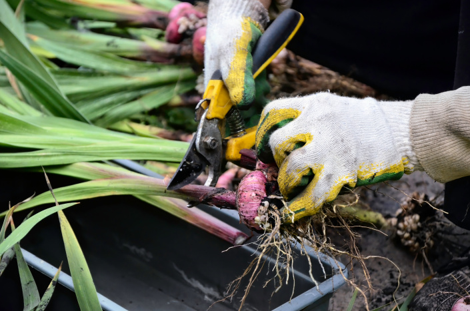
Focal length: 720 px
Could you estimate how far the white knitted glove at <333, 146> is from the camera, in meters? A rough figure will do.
0.59
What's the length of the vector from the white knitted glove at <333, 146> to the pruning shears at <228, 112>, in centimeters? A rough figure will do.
15
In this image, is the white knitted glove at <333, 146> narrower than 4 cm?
No.
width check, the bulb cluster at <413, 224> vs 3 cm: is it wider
Yes.
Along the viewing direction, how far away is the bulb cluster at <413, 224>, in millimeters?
829
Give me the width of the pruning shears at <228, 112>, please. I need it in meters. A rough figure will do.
0.06
